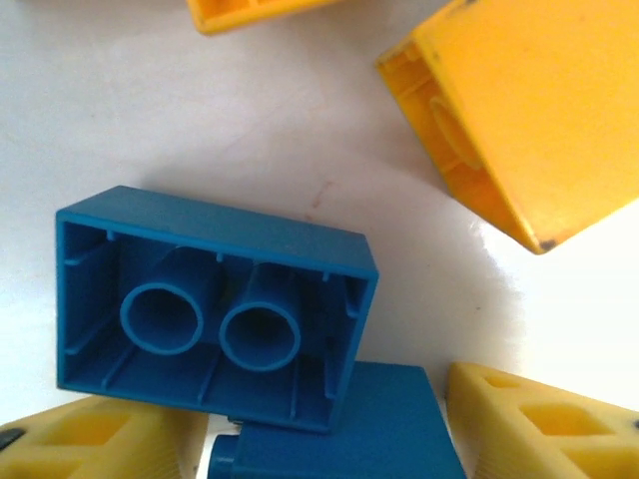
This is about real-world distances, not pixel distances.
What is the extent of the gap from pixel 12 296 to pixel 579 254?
0.124 meters

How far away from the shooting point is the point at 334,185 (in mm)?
78

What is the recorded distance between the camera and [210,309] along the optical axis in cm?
6.9

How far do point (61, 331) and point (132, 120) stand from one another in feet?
0.130

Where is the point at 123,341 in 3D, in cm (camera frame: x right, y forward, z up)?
(-3.7, 7.4, -2.0)

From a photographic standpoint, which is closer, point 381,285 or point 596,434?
point 596,434

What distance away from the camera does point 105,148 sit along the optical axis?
0.075m

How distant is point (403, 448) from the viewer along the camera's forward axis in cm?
6.8

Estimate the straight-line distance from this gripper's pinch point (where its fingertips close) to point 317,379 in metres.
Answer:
0.018

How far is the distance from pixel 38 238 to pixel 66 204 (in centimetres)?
1.0

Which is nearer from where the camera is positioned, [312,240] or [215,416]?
[312,240]

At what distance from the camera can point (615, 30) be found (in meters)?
0.041

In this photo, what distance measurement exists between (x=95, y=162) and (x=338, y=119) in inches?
1.90

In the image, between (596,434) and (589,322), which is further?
(589,322)

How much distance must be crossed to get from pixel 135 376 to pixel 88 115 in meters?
0.049

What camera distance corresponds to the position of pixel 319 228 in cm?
7.4

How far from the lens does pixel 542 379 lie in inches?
3.69

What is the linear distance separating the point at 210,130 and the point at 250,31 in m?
0.019

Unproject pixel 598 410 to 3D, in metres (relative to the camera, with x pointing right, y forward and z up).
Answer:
(0.048, 0.067, -0.029)

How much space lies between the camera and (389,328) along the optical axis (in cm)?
8.9

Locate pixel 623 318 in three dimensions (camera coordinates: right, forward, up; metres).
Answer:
(0.069, 0.089, -0.018)

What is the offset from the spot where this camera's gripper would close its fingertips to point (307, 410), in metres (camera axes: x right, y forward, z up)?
(-0.004, -0.024, 0.004)

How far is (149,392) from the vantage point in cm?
6.6

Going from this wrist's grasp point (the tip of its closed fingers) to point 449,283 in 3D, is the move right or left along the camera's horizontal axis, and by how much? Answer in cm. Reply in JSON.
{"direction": "right", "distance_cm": 2.7}
